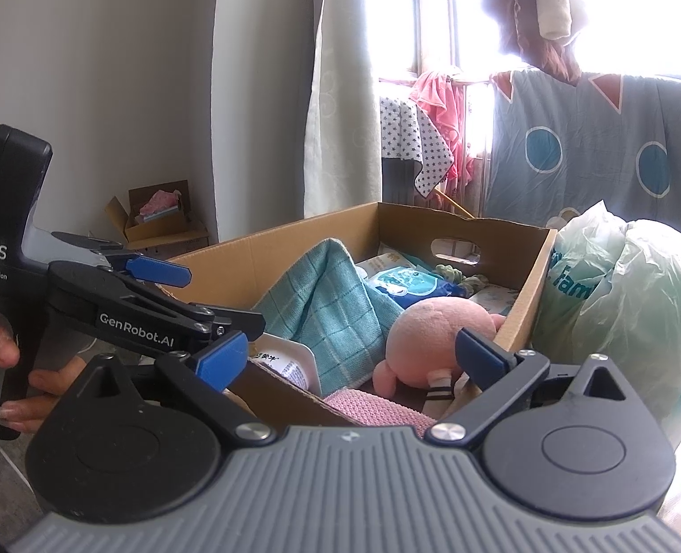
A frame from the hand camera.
So is the point at column 591, row 66 further from the camera than 370 mm, would you say?
a) Yes
b) No
Answer:
a)
Could you estimate how far the point at column 165, row 423 is from the camera?
a) 55 mm
b) 28 mm
c) 39 mm
Answer:
a)
From the viewpoint of this shot, is the point at column 176, row 85 under 400 mm away?
a) No
b) Yes
Answer:
a)
Is the point at column 431, row 35 located more distant from the camera compared to the point at column 514, row 33?
a) Yes
b) No
Answer:
a)
Give me the depth of the point at column 321, row 438.
a) 55 mm
b) 33 mm
c) 90 mm
d) 20 mm
Answer:
a)
Depth to the point at column 165, row 152, please.
a) 1010 mm
b) 493 mm
Answer:
a)
